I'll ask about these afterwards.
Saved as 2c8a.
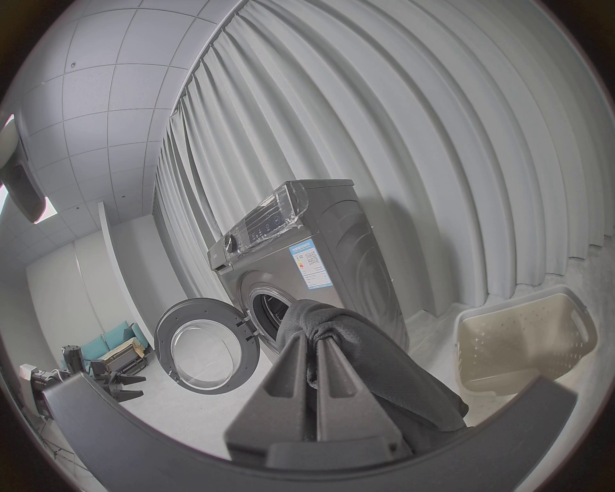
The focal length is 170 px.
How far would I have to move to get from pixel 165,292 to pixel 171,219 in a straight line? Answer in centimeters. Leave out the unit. 222.0
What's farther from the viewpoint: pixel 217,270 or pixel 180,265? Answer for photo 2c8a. pixel 180,265
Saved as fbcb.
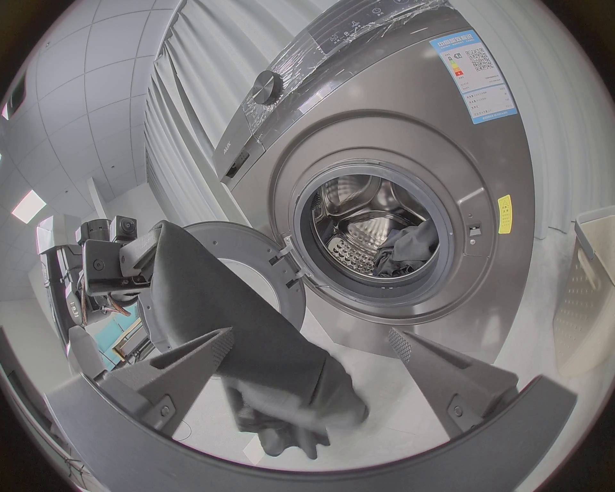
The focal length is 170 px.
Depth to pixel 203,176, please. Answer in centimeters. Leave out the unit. 117.9
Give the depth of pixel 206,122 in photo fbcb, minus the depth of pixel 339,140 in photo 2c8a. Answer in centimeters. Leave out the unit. 23.4
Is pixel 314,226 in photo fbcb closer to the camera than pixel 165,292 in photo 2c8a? yes
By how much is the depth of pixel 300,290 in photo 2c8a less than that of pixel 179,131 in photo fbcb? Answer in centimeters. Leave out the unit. 61.9
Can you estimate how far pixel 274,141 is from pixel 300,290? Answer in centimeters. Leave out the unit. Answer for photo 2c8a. 100.9
